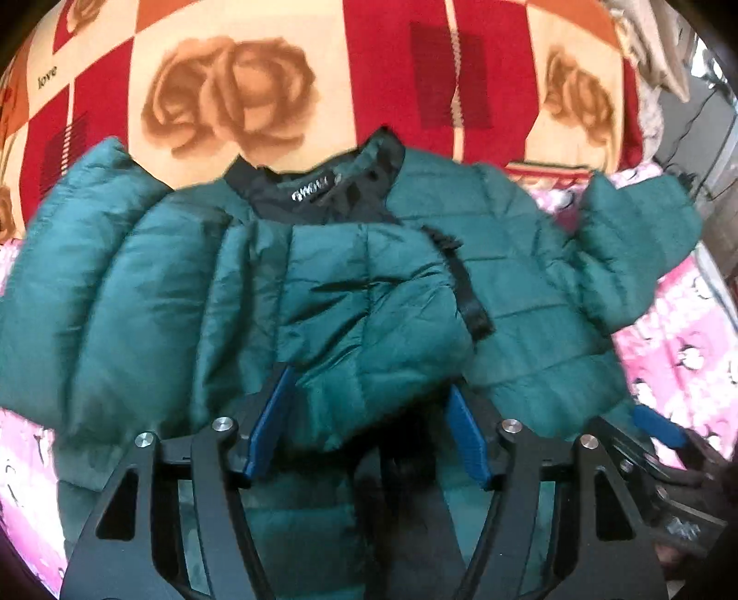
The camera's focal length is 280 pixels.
Does point (278, 69) fall at a range of less than 0.11 m from the camera? Return a boolean. false
Tell me the distance between point (504, 311) and point (595, 272). In m, please. 0.101
Range to point (595, 272)? In m, please. 0.184
Point (278, 69) to point (509, 412), how far? In m, please. 0.355
Can you tell me whether point (534, 505) or point (331, 382) is closer to the camera? point (534, 505)
Nearer to camera: point (504, 311), or point (350, 275)? point (350, 275)
In the actual world, point (350, 275) is how far from point (534, 505)? In m, please. 0.116
